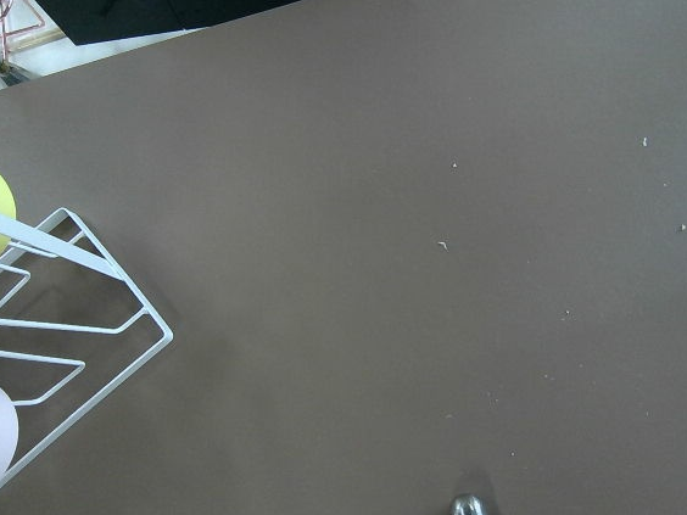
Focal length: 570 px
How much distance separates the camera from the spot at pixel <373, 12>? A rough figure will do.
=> 18in.
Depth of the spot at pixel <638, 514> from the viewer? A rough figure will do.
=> 15in.
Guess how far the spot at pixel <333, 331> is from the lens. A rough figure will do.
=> 16in.
